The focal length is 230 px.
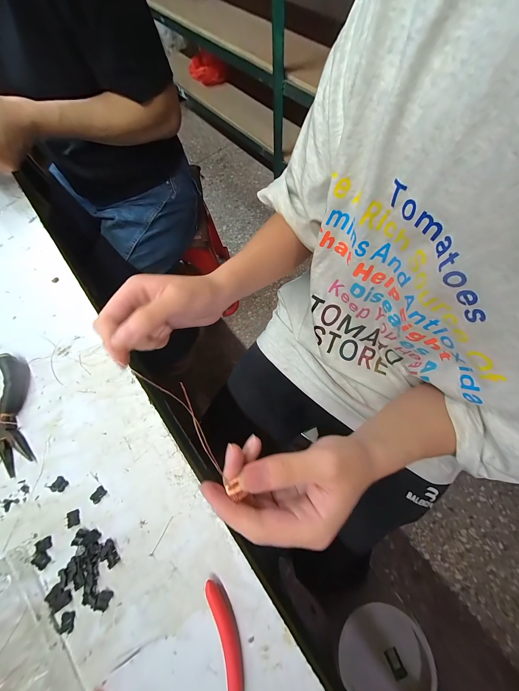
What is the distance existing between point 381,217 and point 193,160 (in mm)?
1843

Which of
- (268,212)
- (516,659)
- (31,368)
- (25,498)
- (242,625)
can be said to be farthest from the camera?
(268,212)

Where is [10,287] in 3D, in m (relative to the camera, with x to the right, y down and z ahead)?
(-0.342, -0.080, 0.319)

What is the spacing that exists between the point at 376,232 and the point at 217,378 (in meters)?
0.854

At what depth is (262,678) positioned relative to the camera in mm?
172

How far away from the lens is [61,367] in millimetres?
272

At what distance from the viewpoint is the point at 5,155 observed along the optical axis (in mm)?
346

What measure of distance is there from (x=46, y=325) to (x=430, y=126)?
43.1 cm

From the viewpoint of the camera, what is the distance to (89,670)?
0.598ft

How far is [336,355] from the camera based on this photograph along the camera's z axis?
1.213 ft

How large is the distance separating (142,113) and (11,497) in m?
0.567

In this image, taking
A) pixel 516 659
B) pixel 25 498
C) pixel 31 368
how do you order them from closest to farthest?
1. pixel 25 498
2. pixel 31 368
3. pixel 516 659

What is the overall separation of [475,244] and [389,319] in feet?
0.484

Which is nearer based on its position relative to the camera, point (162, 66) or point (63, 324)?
point (63, 324)

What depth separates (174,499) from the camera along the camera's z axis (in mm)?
216

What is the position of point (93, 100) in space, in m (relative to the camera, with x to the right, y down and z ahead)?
(-0.262, -0.388, 0.368)

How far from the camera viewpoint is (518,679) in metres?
0.675

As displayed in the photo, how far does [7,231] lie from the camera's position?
356mm

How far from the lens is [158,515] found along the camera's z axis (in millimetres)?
213

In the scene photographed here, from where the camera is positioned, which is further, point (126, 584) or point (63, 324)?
point (63, 324)

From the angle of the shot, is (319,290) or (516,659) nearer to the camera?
(319,290)

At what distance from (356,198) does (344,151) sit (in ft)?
0.142

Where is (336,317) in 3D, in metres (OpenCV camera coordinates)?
(0.118, -0.043, 0.355)
